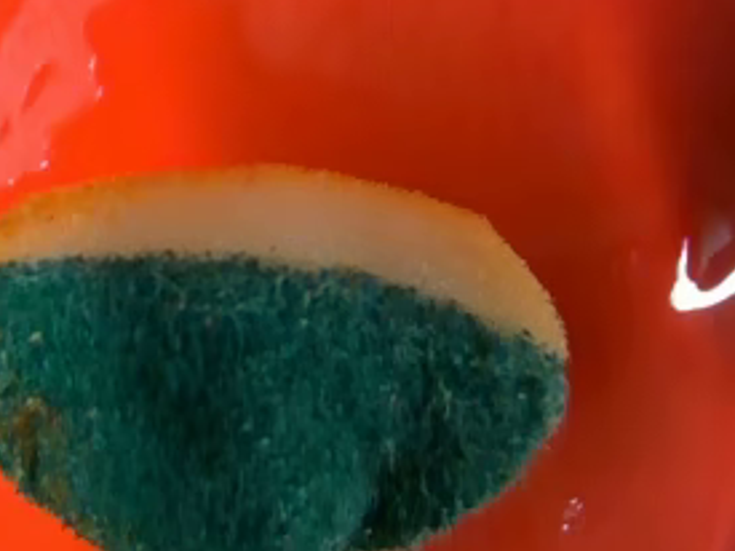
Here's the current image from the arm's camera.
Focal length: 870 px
the surface at (x=693, y=236) vs the sponge @ (x=249, y=397) nearer camera: sponge @ (x=249, y=397)
viewer distance to the surface at (x=252, y=351) (cm): 7.0
farthest of the surface at (x=730, y=306) and the surface at (x=65, y=308): surface at (x=730, y=306)
the surface at (x=399, y=324) camera range (cm): 7.4
the surface at (x=674, y=25) depth from viewpoint (cm): 17.7
the sponge @ (x=249, y=397) distance from the surface at (x=730, y=306) (cm): 15.3
